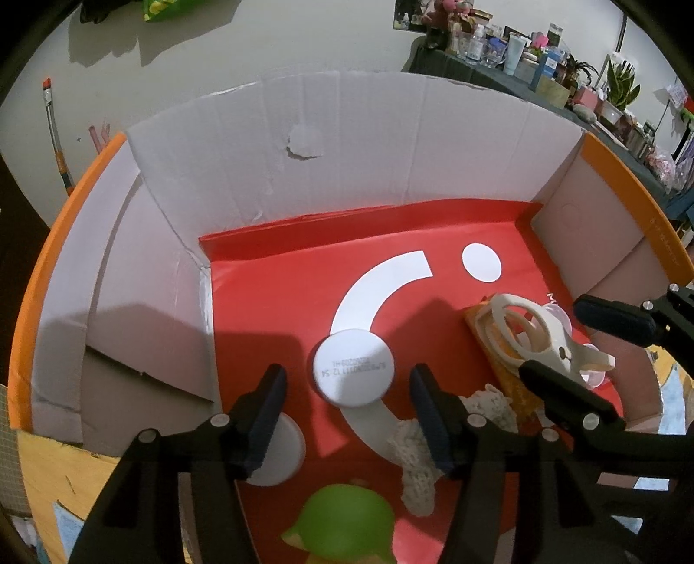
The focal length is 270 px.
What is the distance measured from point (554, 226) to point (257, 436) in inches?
9.60

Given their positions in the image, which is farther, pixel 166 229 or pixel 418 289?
pixel 418 289

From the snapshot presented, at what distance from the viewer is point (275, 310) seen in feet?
0.47

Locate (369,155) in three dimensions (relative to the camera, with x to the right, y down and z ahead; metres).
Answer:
(0.011, -0.071, 0.115)

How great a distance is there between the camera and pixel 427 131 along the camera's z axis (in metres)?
0.11

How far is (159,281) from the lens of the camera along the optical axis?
100mm

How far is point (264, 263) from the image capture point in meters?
0.15

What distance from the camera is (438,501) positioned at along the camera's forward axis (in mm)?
97

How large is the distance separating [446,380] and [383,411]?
38 millimetres

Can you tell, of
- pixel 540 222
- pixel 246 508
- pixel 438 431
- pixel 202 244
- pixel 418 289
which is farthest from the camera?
pixel 540 222

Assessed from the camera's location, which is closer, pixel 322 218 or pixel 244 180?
pixel 244 180

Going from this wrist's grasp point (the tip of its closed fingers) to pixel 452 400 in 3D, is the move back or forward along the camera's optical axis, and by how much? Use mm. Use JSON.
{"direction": "back", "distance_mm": 47}

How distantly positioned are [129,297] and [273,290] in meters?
0.08

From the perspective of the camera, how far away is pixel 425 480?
0.272ft

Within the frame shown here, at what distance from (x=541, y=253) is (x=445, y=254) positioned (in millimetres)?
95

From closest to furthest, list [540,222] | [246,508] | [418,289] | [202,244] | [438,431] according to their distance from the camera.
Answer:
[438,431]
[246,508]
[202,244]
[418,289]
[540,222]

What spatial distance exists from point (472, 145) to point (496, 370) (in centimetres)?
12.2

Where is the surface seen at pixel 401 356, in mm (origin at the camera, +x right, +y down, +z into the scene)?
(28, 29, 136)

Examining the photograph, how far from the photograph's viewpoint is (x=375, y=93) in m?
0.09

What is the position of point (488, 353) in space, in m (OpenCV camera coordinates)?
(0.076, 0.028, 0.126)

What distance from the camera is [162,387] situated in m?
0.09

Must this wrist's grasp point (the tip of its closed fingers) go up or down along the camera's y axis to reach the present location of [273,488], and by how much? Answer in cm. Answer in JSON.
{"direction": "down", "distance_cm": 5.5}

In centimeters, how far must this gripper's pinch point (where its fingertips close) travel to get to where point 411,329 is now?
4.2

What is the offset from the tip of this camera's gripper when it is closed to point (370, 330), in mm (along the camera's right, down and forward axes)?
(13, -19, 11)

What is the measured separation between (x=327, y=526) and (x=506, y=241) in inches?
8.26

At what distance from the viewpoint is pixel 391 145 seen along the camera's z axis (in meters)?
0.11
